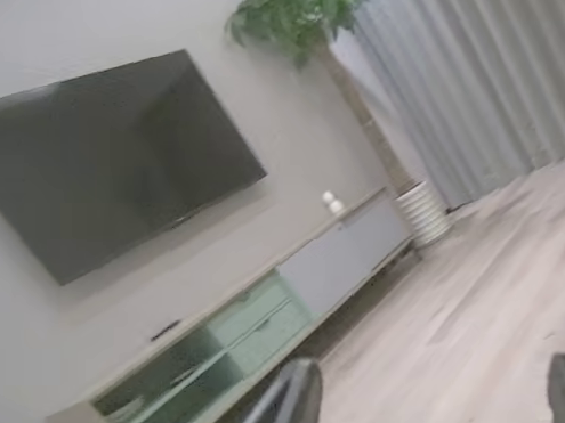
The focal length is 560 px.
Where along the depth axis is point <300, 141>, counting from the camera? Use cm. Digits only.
367.4
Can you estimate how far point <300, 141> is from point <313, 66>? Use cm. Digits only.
60.5
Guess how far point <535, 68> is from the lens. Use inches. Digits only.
142.4
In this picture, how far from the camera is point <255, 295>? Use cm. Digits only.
257.7
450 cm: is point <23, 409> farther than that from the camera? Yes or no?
no
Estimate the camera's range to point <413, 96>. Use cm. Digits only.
428.4
